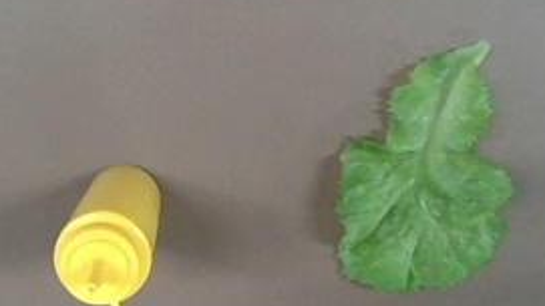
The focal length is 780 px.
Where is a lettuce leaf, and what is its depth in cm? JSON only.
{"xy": [419, 204], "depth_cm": 50.5}
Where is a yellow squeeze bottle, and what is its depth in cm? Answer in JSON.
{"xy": [105, 244], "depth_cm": 36.8}
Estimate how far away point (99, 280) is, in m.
0.37
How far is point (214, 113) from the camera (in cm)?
50.6
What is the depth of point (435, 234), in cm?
51.0
